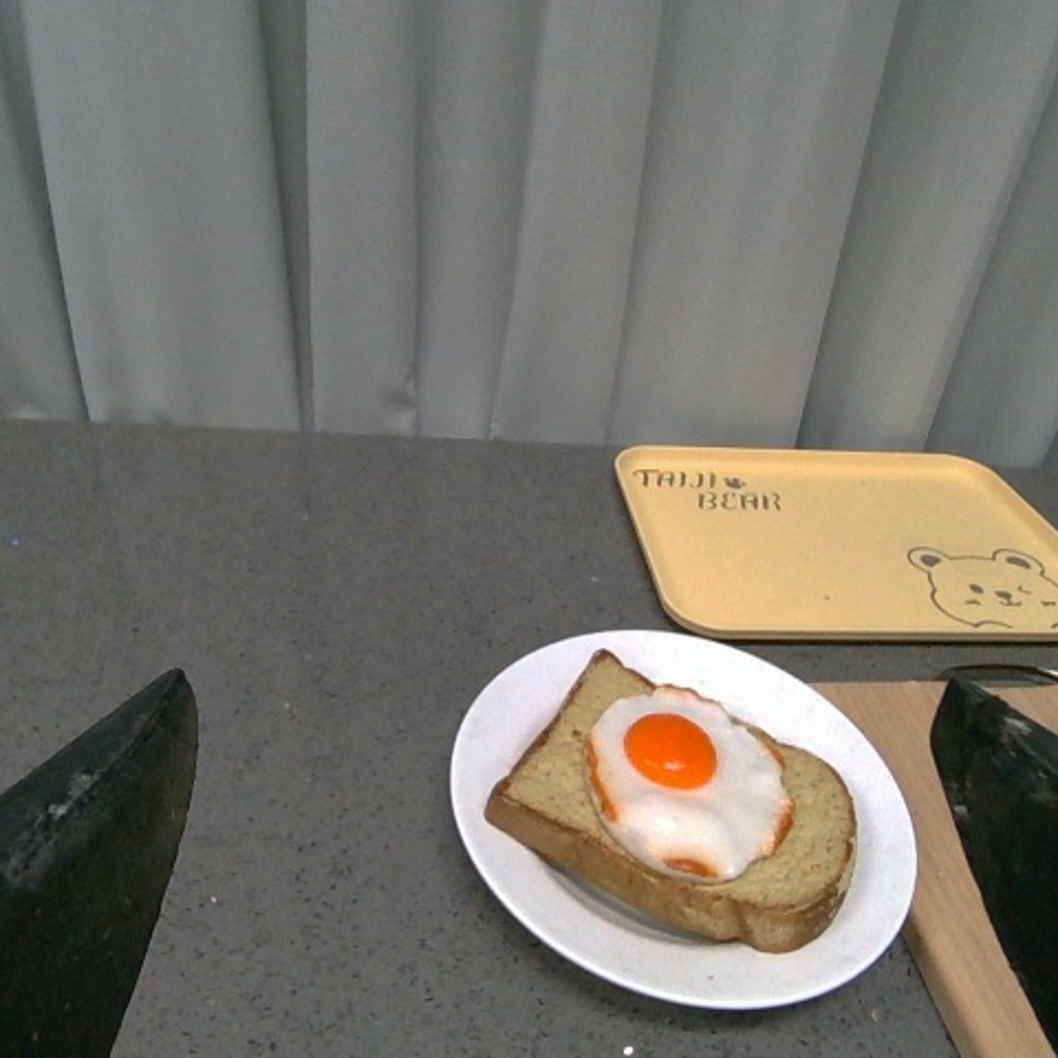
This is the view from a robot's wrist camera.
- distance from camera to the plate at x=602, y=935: 33.9 cm
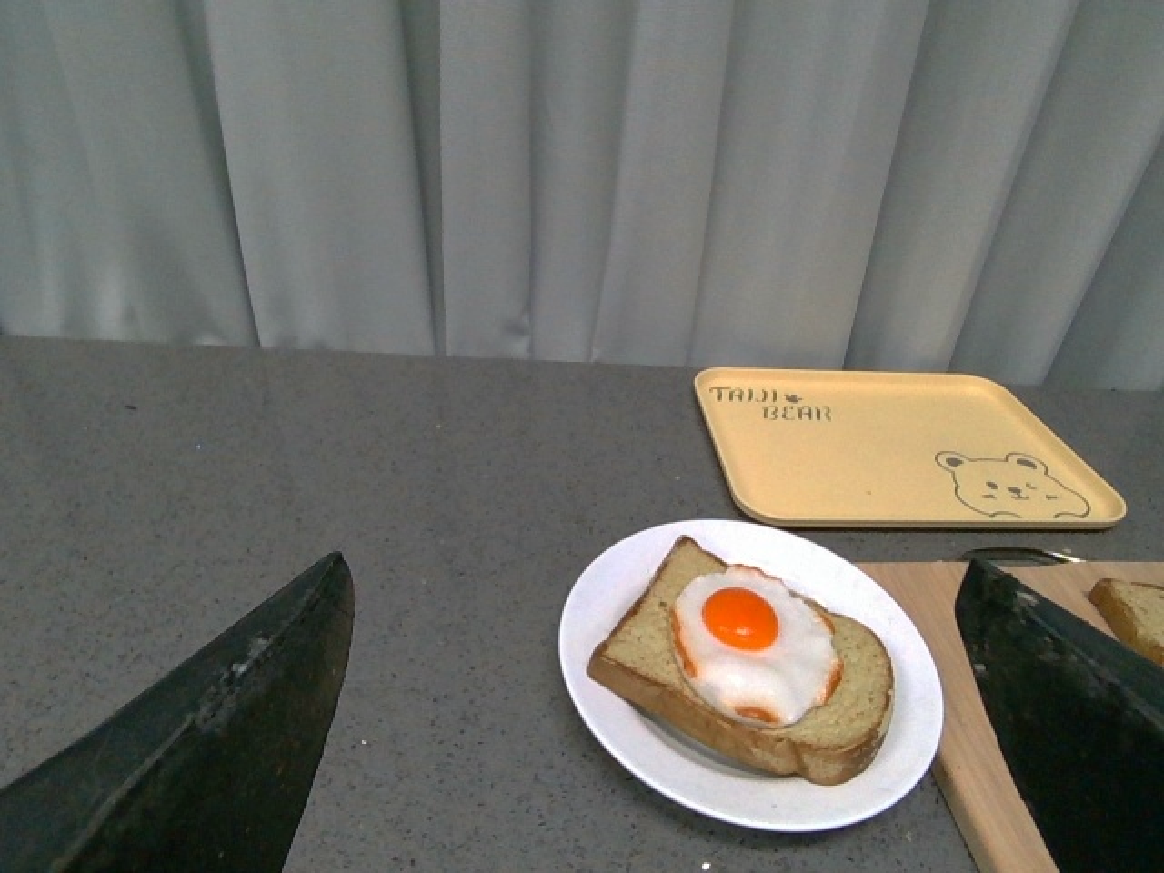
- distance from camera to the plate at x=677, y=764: 34.0 cm
